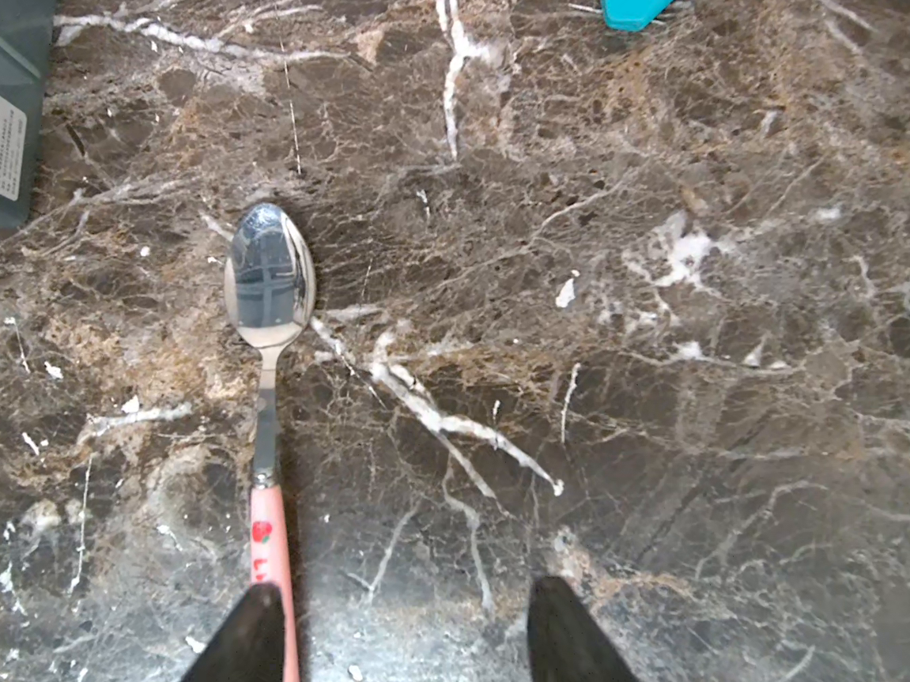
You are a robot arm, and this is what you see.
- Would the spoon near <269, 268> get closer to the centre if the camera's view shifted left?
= yes
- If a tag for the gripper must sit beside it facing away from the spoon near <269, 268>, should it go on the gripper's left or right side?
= right
